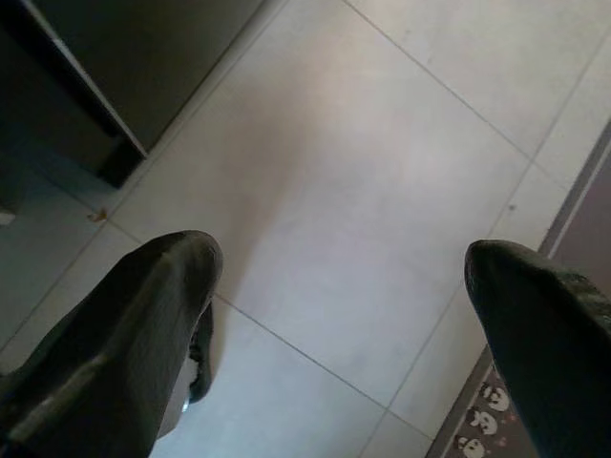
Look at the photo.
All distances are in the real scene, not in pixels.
How far is the spot at (x=233, y=89) away from the spot at (x=566, y=208)? No need to be exact.
0.72 metres
What's the distance to the spot at (x=102, y=231) from the camera position? No need to be exact.
0.61 metres
which is nearer, the spot at (x=566, y=208) or the spot at (x=158, y=273)
the spot at (x=158, y=273)
How far is the spot at (x=233, y=89) from me, looking through this camera? No need to be exact.
0.66 metres
quick q: the spot at (x=49, y=299) under 0.3 metres from the cam?
no
